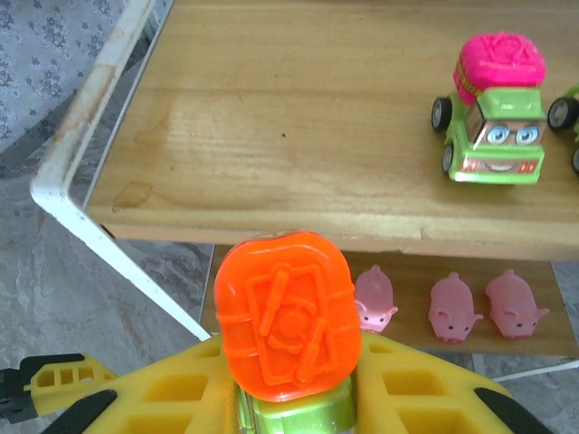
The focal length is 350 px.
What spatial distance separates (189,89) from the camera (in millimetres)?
163

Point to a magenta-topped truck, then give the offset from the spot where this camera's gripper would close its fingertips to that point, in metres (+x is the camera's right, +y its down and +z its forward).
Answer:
(493, 108), offset (0.064, -0.070, 0.019)

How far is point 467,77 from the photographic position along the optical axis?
12.3cm

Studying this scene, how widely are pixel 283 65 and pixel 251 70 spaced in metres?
0.015

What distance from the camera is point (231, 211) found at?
129mm

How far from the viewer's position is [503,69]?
0.115 metres

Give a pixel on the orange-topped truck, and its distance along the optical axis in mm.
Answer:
(282, 316), 59 mm

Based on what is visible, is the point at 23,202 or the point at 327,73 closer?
the point at 327,73

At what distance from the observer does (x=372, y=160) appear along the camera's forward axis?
14.0 centimetres

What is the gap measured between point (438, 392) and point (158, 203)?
108 mm

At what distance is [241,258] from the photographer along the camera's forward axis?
2.49 inches

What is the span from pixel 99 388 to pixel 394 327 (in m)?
0.225

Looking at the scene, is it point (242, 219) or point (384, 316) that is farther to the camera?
point (384, 316)

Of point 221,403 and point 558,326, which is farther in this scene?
point 558,326

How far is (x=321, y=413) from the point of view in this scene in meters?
0.065

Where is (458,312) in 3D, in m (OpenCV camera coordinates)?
(0.121, 0.069, 0.255)

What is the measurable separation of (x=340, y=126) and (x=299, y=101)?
0.90 inches

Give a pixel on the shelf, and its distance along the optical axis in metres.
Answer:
[272, 118], 0.152 metres

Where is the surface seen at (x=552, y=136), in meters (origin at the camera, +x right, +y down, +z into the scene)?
(0.108, -0.034, 0.144)

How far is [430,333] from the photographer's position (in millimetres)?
272
